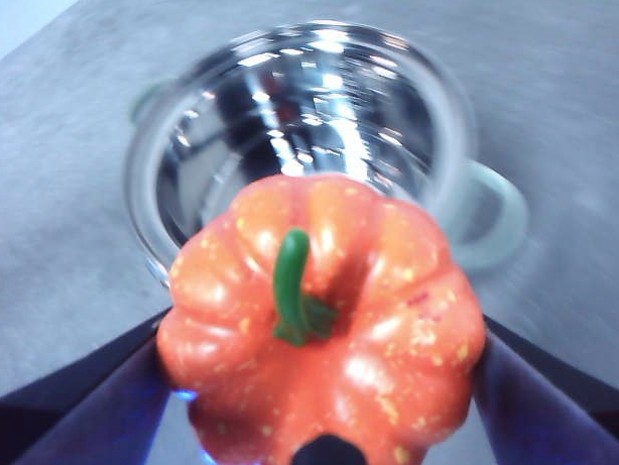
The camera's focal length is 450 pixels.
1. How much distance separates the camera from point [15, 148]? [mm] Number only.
584
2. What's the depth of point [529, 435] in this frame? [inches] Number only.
3.9
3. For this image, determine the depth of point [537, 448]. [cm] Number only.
9.7
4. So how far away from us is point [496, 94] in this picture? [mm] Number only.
477
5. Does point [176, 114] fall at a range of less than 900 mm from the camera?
yes
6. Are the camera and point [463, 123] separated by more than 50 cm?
no
